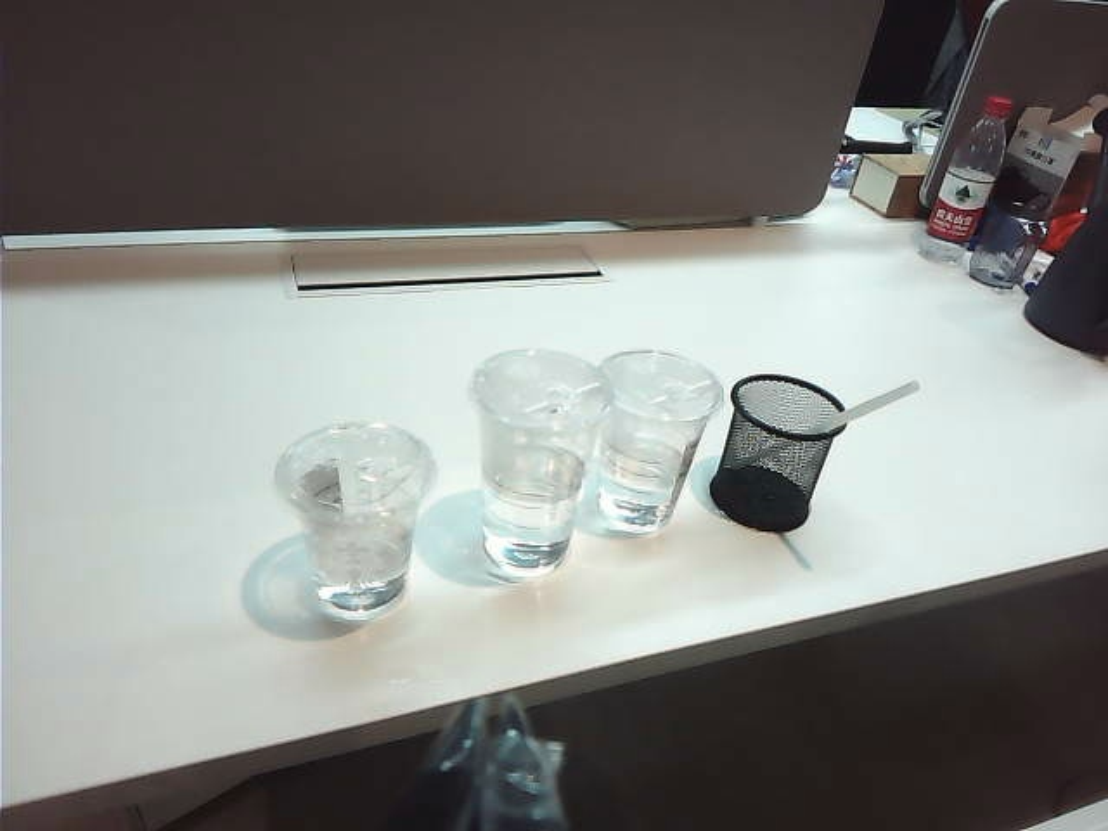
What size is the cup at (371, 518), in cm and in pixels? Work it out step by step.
True span ≈ 12.2 cm
Edge pixels: (337, 425), (399, 595)
Apparent span = √((399 − 337)² + (595 − 425)²) = 181 px
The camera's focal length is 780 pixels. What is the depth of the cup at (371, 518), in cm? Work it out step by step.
Distance from the camera = focal length × true span ÷ apparent span = 780 × 12.2 ÷ 181 = 52.6 cm
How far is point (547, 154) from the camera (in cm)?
103.4
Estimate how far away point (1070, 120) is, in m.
1.214
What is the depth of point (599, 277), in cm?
101.7
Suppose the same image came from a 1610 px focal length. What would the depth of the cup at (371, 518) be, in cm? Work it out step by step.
Distance from the camera = focal length × true span ÷ apparent span = 1610 × 12.2 ÷ 181 = 108.5 cm
